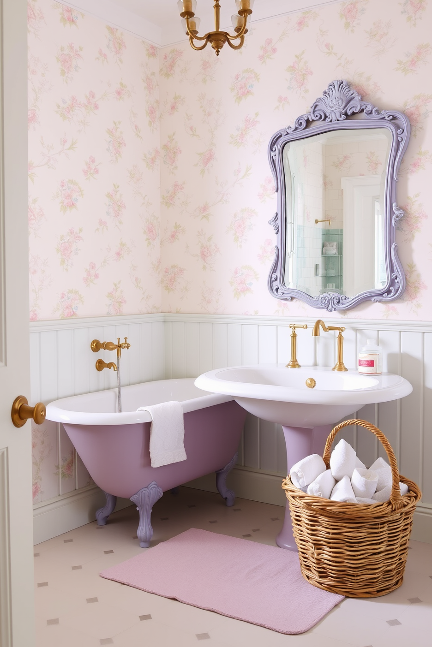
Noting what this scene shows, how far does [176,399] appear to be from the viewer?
344 centimetres

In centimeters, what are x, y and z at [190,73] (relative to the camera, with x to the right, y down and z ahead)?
(-14, -144, 352)

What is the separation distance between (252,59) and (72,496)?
247 cm

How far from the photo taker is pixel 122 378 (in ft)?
11.2

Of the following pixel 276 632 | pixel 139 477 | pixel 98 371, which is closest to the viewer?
pixel 276 632

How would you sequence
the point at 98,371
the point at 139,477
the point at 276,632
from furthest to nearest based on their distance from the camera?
the point at 98,371
the point at 139,477
the point at 276,632

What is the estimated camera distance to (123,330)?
11.2 feet

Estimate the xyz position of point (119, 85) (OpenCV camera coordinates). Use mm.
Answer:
(-526, -1303, 3350)

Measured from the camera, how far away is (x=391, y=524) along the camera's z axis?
7.32 ft

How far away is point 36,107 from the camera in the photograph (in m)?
2.86

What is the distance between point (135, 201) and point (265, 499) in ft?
5.99

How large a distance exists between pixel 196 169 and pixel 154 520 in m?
1.96

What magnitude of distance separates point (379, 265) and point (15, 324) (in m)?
2.06

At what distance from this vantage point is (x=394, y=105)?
9.35 ft

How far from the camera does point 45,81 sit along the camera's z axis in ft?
9.51

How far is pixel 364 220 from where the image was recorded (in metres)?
2.94

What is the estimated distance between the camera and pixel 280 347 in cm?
325

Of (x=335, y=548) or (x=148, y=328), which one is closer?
(x=335, y=548)

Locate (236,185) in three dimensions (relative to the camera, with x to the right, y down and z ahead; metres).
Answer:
(0.11, -0.77, 3.39)

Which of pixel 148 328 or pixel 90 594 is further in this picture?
pixel 148 328

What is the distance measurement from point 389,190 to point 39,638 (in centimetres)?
233

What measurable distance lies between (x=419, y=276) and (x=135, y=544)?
1.79 m
